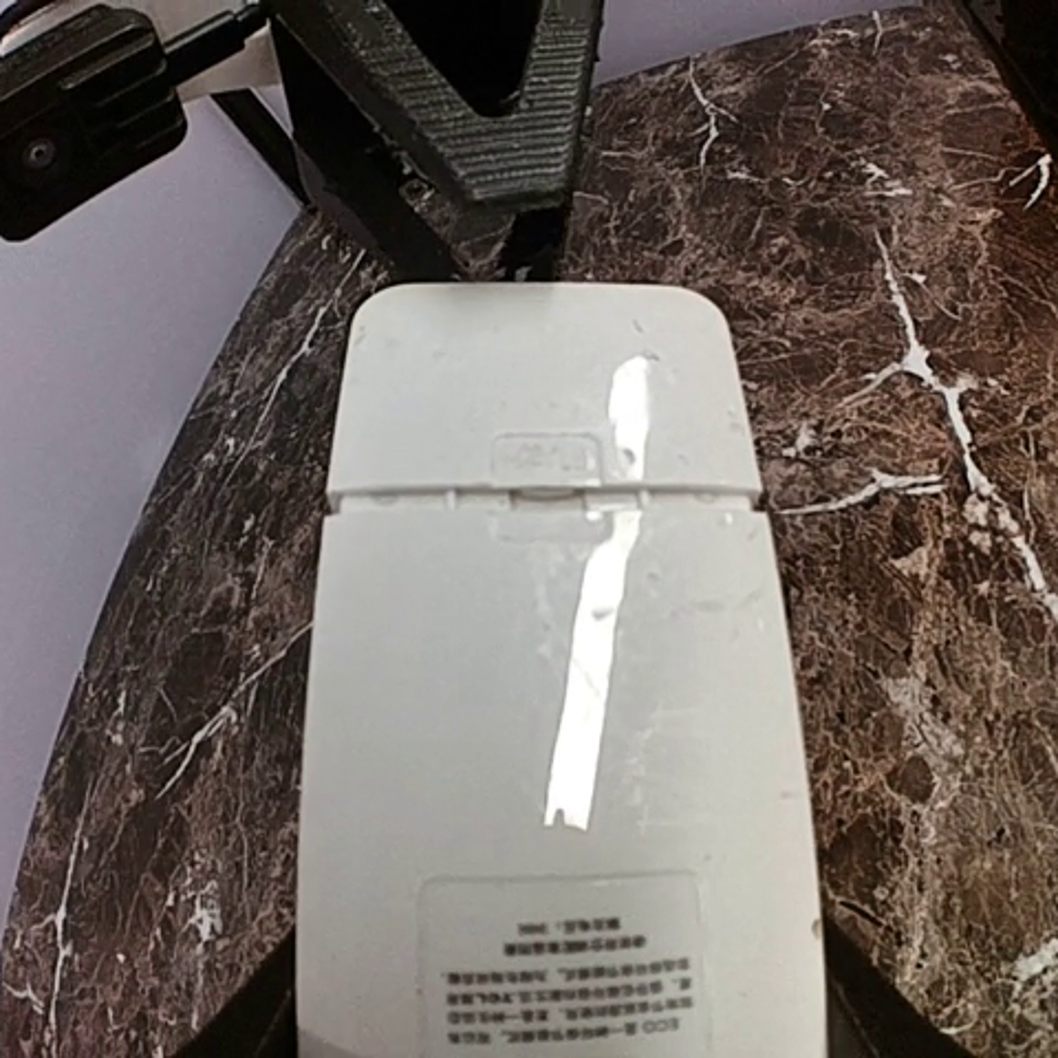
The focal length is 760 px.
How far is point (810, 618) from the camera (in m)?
0.28
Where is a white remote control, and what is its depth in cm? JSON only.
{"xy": [554, 662], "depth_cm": 7.9}
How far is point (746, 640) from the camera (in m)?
0.08
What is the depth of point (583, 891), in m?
0.07
